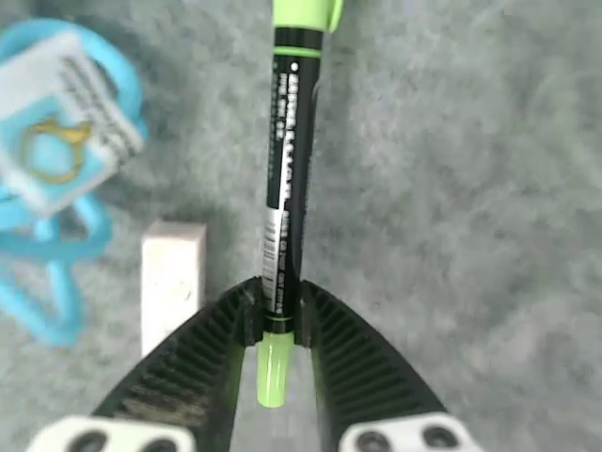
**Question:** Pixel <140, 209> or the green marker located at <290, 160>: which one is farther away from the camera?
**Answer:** Pixel <140, 209>

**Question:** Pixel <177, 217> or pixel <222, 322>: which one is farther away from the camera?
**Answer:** Pixel <177, 217>

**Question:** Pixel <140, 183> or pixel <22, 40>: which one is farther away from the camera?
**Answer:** Pixel <140, 183>

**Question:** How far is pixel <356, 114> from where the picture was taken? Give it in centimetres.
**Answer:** Approx. 12.0 cm

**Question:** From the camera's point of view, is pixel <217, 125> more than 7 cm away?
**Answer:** Yep

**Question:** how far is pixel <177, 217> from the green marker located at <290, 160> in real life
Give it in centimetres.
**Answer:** Approx. 4.6 cm

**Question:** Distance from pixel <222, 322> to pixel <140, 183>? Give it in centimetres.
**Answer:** Approx. 4.9 cm

